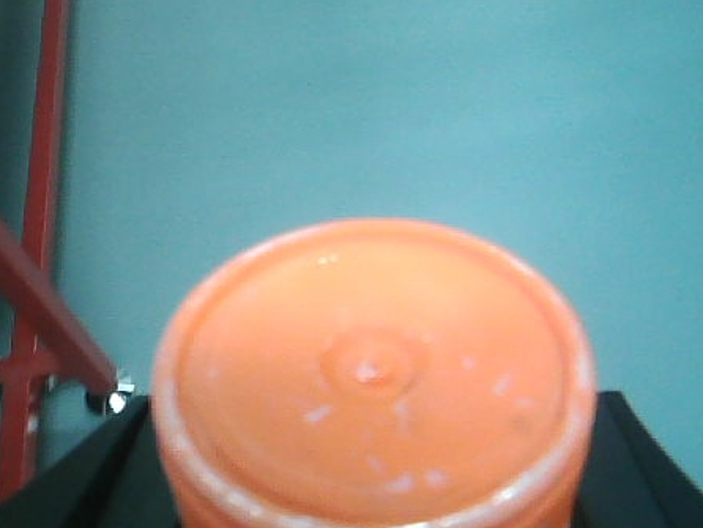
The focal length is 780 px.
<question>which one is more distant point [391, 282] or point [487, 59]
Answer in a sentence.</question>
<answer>My answer is point [487, 59].</answer>
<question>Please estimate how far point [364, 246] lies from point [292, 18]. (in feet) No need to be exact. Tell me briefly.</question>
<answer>6 ft or so.</answer>
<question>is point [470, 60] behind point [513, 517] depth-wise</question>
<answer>yep</answer>
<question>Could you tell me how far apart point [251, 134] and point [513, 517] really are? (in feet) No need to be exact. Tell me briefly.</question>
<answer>~5 ft</answer>
